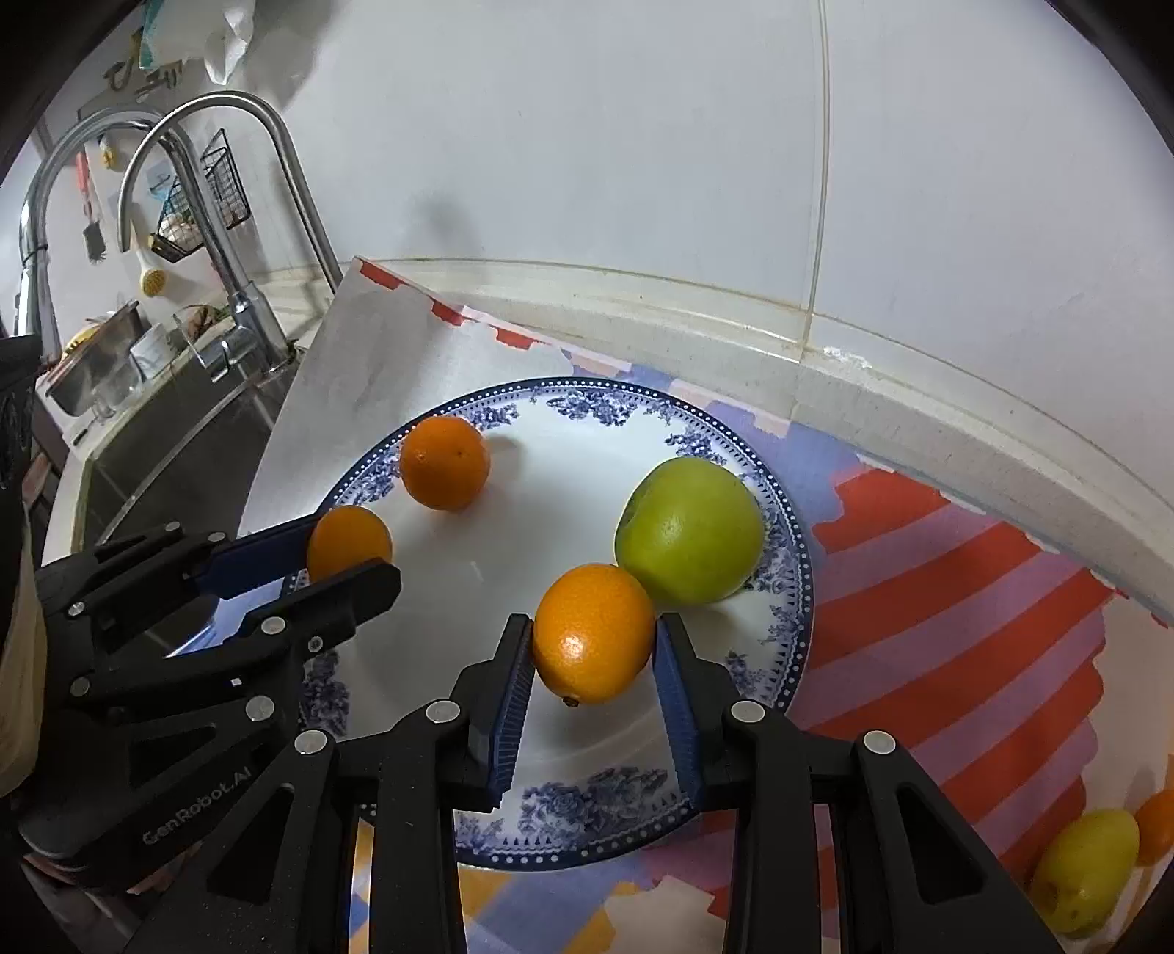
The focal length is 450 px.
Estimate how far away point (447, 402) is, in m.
0.23
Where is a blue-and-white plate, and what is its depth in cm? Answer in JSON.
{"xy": [572, 445], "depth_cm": 21.2}
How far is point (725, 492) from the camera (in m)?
0.13
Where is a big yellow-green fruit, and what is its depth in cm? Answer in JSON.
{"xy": [690, 531], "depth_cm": 12.9}
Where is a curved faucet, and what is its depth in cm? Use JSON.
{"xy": [250, 306], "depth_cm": 33.0}
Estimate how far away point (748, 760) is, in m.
0.07
